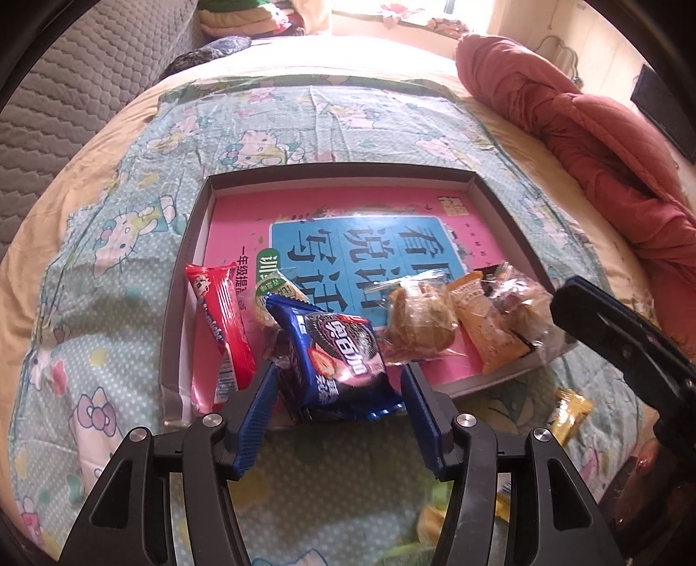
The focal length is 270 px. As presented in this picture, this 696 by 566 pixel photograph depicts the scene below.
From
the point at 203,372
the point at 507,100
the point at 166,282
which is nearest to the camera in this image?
the point at 203,372

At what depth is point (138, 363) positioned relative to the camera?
0.154 m

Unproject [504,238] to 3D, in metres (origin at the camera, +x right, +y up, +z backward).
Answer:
(0.170, 0.063, -0.242)

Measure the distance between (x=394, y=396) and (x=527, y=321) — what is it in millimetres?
110

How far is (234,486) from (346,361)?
0.351 ft

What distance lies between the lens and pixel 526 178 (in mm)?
353

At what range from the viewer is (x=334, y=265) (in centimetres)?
21.2

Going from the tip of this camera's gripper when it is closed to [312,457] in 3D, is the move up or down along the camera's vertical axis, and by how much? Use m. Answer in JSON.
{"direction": "down", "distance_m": 0.062}

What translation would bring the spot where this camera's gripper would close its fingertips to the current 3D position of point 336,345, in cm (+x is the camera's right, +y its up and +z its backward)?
(-0.3, 1.1, -0.1)

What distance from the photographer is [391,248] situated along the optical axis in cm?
22.7

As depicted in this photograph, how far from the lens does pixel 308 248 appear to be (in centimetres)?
21.9

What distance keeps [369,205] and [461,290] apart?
12.3cm

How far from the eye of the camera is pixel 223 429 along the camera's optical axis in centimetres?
7.1

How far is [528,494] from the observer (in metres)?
0.046

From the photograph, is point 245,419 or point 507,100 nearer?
point 245,419

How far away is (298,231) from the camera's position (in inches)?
8.99

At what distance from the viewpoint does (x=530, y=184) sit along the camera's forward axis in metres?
0.343

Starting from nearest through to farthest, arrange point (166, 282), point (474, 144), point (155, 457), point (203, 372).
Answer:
point (155, 457), point (203, 372), point (166, 282), point (474, 144)

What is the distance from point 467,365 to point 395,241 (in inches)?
4.80

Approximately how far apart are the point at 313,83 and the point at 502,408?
24.85 inches

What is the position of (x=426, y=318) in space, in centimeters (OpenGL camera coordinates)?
(5.2, -1.2, -16.1)

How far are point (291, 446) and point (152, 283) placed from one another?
0.557 ft

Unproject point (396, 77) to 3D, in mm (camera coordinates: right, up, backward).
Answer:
(139, 576, -516)

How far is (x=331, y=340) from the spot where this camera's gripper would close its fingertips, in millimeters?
15

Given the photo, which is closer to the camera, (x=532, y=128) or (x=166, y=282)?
(x=166, y=282)

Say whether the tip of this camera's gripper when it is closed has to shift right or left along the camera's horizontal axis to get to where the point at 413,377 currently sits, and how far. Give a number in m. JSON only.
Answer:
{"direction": "right", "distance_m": 0.028}
